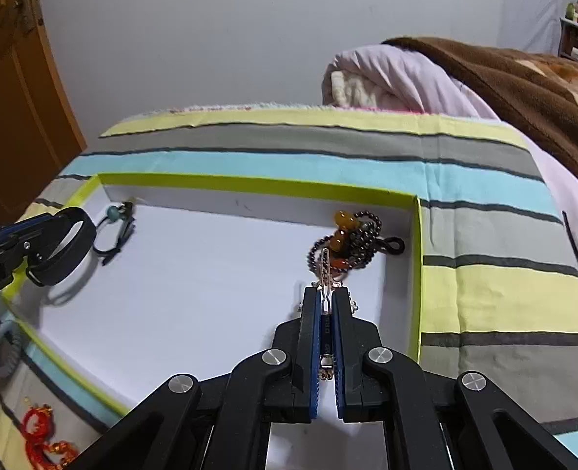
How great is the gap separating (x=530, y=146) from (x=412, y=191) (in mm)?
232

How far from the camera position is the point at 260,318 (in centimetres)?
15.8

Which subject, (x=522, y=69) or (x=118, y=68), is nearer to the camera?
(x=522, y=69)

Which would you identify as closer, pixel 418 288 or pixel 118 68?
pixel 418 288

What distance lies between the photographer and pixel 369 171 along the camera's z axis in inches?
9.03

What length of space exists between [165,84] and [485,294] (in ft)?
4.254

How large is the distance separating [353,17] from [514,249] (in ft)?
4.057

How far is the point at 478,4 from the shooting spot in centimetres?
93.6

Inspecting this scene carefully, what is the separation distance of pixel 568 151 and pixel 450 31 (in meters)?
1.211

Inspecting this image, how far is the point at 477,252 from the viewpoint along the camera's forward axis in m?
0.158

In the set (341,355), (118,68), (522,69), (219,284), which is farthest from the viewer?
(118,68)

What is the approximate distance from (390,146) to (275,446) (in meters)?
0.242

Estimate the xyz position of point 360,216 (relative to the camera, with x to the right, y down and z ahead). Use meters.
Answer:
(0.041, -0.011, 0.169)

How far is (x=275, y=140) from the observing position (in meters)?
0.281

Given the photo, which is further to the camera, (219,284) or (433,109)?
(433,109)

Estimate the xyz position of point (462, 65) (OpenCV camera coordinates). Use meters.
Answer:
(0.291, -0.292, 0.393)

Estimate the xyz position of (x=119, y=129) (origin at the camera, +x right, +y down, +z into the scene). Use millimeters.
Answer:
(-273, -161, 400)

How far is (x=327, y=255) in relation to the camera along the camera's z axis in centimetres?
17.2

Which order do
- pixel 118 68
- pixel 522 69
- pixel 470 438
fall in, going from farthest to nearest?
pixel 118 68
pixel 522 69
pixel 470 438

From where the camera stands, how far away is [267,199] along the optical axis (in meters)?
0.197

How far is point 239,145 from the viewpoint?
0.287m

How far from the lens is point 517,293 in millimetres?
132

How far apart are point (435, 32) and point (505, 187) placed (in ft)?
4.433
